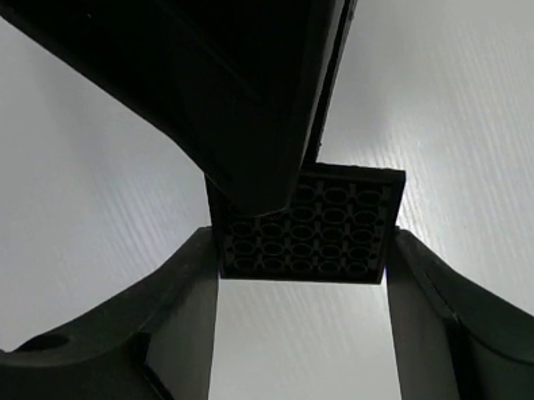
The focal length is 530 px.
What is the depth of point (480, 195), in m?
0.289
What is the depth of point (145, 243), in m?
0.300
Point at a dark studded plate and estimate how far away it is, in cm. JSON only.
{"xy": [337, 226], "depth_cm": 13.5}
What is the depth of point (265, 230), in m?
0.137
